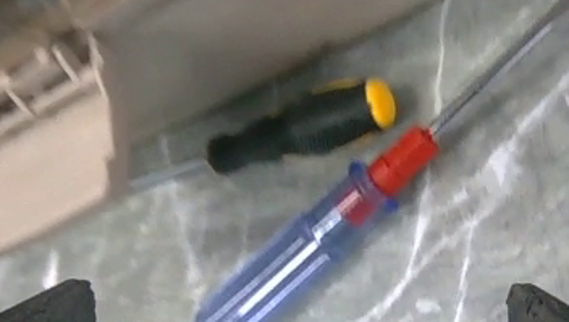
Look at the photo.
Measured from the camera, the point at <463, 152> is 9.9 inches away.
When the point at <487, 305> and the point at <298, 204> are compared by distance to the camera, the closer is the point at <487, 305>.
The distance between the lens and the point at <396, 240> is 10.1 inches.
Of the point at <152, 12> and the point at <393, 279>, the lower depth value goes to the point at <152, 12>.
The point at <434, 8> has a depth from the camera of 10.6 inches.
